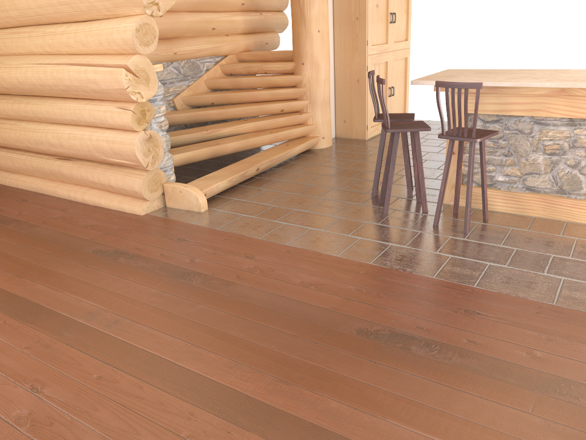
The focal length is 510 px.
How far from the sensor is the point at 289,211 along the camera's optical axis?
209 inches

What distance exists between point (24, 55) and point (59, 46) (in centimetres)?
80

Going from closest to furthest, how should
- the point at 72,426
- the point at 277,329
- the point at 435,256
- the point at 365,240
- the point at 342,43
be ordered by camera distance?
the point at 72,426 < the point at 277,329 < the point at 435,256 < the point at 365,240 < the point at 342,43

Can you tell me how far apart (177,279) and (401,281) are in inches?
68.1

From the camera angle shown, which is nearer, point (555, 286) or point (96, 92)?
point (555, 286)

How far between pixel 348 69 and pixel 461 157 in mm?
3915

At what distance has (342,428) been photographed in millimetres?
2442

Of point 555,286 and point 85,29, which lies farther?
point 85,29

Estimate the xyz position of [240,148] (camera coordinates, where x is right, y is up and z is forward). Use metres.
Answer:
(-0.70, 0.95, 6.70)

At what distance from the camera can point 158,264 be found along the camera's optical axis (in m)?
4.26

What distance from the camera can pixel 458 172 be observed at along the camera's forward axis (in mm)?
4779

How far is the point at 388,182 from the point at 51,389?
3.43 meters

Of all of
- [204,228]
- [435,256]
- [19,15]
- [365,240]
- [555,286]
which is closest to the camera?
[555,286]

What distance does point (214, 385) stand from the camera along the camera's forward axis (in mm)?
2781

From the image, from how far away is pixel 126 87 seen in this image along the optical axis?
4938 millimetres

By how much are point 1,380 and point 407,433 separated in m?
2.28

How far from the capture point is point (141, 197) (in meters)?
5.42

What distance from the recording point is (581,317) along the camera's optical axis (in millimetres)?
3218

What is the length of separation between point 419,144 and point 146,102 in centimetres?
279

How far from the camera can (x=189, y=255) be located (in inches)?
173

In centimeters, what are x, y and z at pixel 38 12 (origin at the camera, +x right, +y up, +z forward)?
(-275, 223, 547)

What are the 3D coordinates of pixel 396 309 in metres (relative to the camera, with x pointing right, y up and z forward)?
(0.70, -0.60, 3.42)

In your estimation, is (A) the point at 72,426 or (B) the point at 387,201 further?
(B) the point at 387,201
